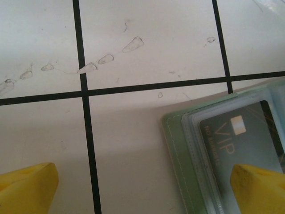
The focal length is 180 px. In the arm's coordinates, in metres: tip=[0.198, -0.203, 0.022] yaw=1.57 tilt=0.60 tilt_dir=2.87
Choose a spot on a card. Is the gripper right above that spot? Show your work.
Card: pixel (249, 142)
Spot straight below the gripper: (139, 165)
Offset right in the picture ≈ 0.071 m
Offset up in the picture ≈ 0.014 m
Picture right, in the arm's axes = (cos(yaw), sin(yaw)) = (cos(1.57), sin(1.57)) = (0.001, 1.000)
Picture up, in the arm's axes = (-sin(yaw), cos(yaw)) = (-1.000, 0.001)
Move = offset right * picture right + offset up * picture up = 0.071 * (0.001, 1.000) + 0.014 * (-1.000, 0.001) = (-0.014, 0.071) m
Goal = tip + move = (0.198, -0.203) + (-0.014, 0.071) = (0.184, -0.132) m
Distance to move = sqrt((-0.014)^2 + 0.071^2) = 0.072 m
Lined up (within 0.02 m)? 0.072 >= 0.02, so no
